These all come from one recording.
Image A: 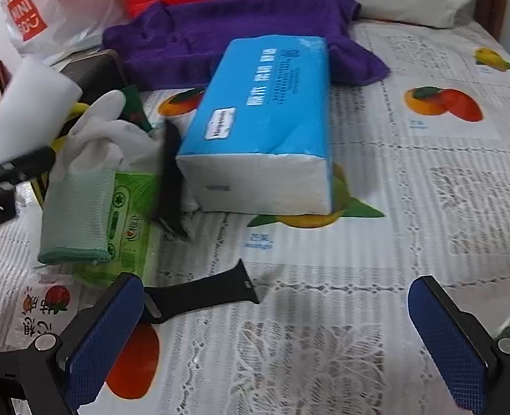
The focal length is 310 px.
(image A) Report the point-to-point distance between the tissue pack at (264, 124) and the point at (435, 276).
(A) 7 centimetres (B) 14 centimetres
(B) 14 centimetres
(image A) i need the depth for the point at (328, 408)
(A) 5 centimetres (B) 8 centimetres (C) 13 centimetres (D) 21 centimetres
(C) 13 centimetres
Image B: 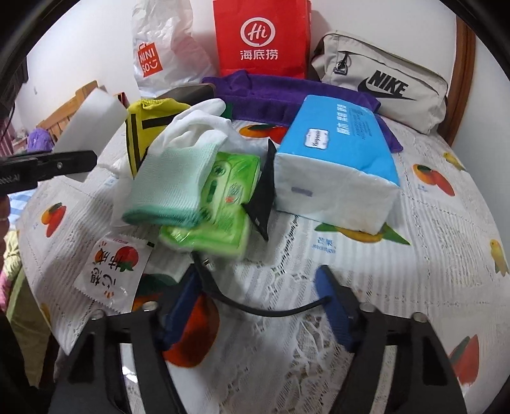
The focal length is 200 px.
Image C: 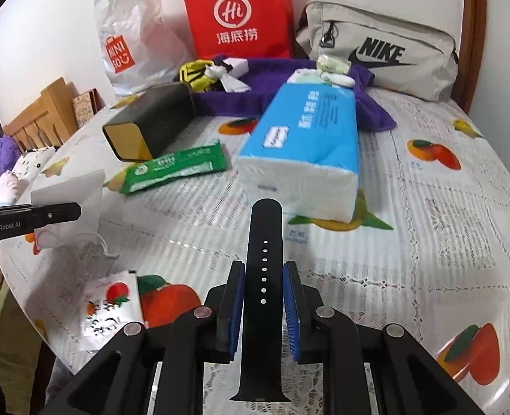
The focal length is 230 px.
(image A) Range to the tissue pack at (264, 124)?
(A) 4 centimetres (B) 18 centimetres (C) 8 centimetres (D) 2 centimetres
(B) 18 centimetres
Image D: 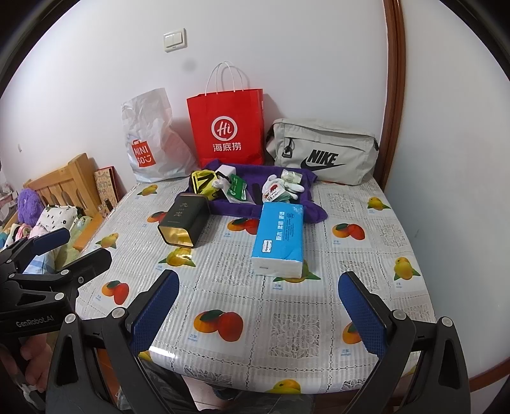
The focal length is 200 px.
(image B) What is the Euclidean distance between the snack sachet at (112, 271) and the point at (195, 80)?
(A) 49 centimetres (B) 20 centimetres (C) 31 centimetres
(A) 49 centimetres
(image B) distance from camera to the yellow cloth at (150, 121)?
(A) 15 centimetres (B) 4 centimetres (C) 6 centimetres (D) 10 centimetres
(A) 15 centimetres
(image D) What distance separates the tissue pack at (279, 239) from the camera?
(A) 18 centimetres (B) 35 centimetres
(B) 35 centimetres
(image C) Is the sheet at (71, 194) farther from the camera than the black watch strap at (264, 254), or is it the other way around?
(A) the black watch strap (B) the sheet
(B) the sheet
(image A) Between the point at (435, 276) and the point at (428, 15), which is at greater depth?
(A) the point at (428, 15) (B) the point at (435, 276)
(A) the point at (428, 15)
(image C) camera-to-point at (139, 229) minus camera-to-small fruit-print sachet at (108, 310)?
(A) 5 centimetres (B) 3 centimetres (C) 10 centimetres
(A) 5 centimetres
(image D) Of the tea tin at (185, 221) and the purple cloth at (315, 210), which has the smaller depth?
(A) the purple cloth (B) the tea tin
(B) the tea tin
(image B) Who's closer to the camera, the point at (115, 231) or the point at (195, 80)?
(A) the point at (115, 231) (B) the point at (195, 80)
(A) the point at (115, 231)
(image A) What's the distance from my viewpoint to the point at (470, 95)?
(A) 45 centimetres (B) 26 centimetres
(B) 26 centimetres
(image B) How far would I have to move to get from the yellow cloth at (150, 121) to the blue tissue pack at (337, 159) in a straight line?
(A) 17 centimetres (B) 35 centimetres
(A) 17 centimetres
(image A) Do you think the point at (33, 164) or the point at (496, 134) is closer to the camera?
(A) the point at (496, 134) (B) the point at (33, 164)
(B) the point at (33, 164)
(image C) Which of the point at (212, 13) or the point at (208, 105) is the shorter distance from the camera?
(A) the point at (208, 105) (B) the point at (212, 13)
(A) the point at (208, 105)
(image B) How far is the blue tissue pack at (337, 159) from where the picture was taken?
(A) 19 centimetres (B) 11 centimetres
(B) 11 centimetres
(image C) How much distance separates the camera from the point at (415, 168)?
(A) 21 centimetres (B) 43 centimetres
(A) 21 centimetres
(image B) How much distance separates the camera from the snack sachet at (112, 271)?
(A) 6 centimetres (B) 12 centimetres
(B) 12 centimetres
